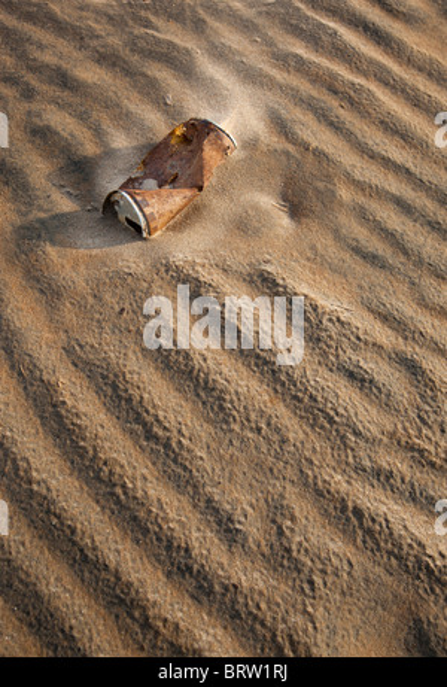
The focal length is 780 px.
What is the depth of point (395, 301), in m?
0.686
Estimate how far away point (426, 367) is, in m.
0.655
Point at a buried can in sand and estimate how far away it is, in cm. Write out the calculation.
Location: (170, 176)
Edge pixels: (122, 222), (221, 128)
Size in the image = √((221 - 122)² + (222 - 128)²) = 137 px
Real size ≈ 12.5 cm
Depth = focal length × real size / size in the image = 780 × 12.5 / 137 = 71.2 cm
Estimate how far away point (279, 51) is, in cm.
84.1
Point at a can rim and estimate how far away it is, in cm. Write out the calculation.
Location: (133, 206)
Edge pixels: (111, 192), (149, 234)
Size in the image = √((149 - 111)² + (234 - 192)²) = 57 px
Real size ≈ 4.9 cm
Depth = focal length × real size / size in the image = 780 × 4.9 / 57 = 67.1 cm
